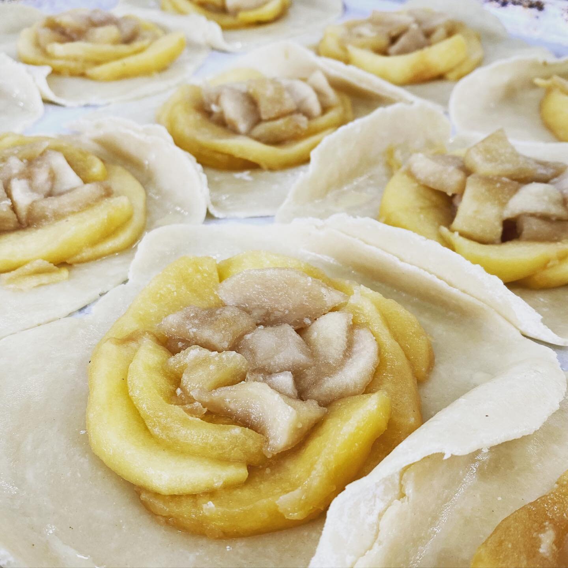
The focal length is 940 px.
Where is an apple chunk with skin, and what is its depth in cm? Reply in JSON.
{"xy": [263, 412], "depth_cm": 23.8}
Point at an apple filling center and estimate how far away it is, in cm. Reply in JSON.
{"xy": [269, 353], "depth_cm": 25.4}
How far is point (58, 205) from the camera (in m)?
0.336
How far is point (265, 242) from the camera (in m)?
0.316
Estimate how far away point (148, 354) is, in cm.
25.4
